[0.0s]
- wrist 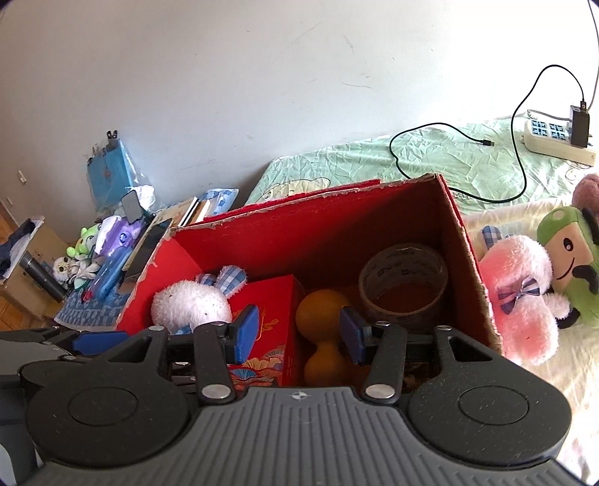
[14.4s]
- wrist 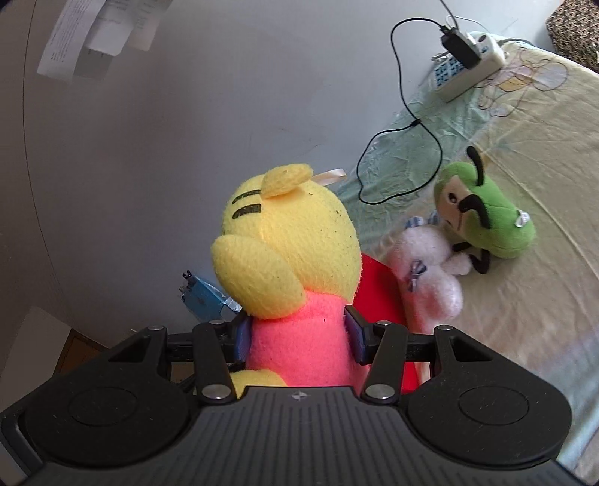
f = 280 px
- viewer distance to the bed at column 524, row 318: 18.6 centimetres
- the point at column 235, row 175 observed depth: 76.0 centimetres
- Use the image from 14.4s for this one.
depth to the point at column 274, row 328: 10.5 centimetres
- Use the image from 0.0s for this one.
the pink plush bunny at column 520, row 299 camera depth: 17.5 centimetres
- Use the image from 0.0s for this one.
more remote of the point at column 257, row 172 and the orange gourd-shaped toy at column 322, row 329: the point at column 257, row 172
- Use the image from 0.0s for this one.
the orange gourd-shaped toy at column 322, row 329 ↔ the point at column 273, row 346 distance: 4.8 centimetres
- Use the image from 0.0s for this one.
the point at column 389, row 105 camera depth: 52.3 centimetres
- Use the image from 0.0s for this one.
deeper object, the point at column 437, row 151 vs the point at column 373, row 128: the point at column 373, row 128
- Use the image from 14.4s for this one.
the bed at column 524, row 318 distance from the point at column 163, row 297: 139.3 centimetres
